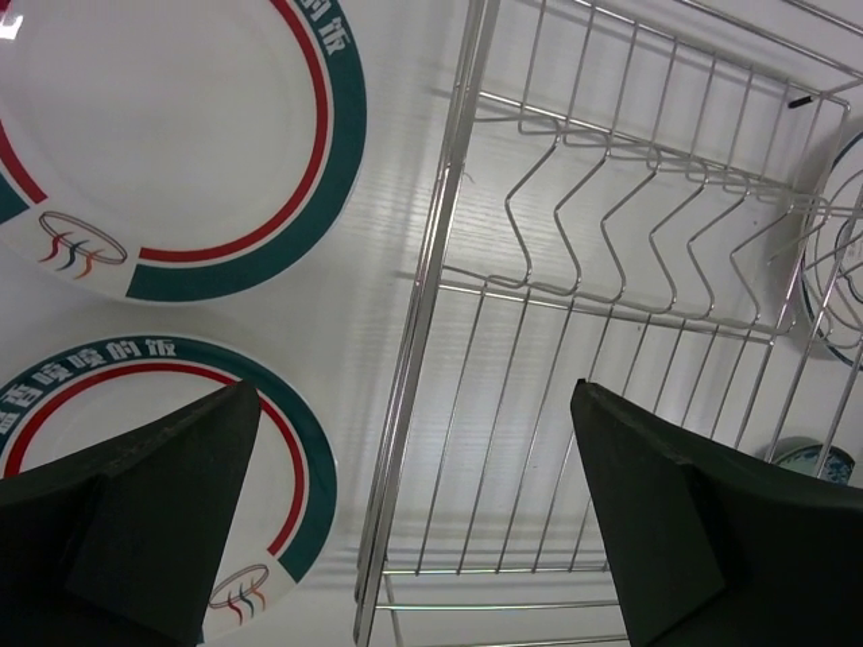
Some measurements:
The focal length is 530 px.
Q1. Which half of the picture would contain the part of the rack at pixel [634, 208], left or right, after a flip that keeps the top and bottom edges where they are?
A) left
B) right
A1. A

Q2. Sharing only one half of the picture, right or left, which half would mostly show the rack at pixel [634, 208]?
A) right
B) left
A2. A

